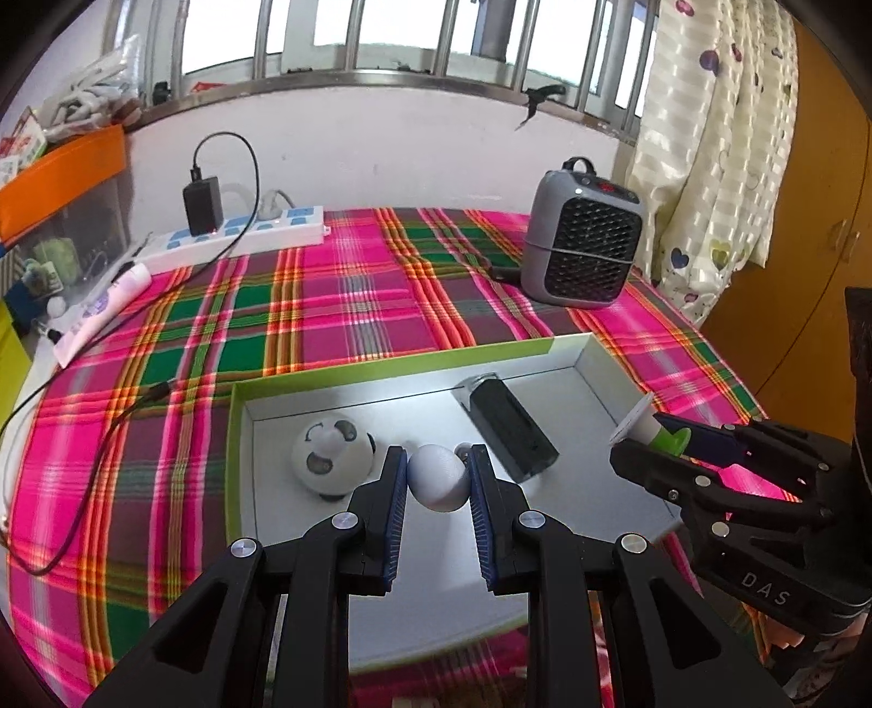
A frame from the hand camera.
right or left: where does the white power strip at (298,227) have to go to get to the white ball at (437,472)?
Right.
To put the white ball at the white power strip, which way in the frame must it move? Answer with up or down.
Up.
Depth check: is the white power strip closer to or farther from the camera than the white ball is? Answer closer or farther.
Farther.
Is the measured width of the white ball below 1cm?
No.
